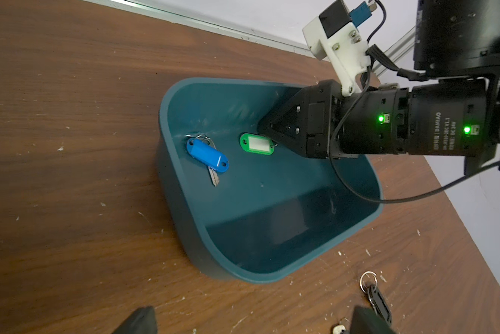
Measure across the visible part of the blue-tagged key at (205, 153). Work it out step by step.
Actual span ≈ 5.0 cm
Edges: (186, 142), (228, 168)
Span in the image = √((228 − 186)² + (168 − 142)²) = 49 px
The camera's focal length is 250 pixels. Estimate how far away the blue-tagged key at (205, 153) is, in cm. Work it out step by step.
Distance = focal length × actual span ÷ span in the image = 250 × 5.0 ÷ 49 = 25.5 cm
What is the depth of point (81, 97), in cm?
23.1
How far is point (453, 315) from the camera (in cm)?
40.1
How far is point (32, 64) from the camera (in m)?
0.221
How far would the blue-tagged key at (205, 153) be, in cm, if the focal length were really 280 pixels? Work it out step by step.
Distance = focal length × actual span ÷ span in the image = 280 × 5.0 ÷ 49 = 28.6 cm
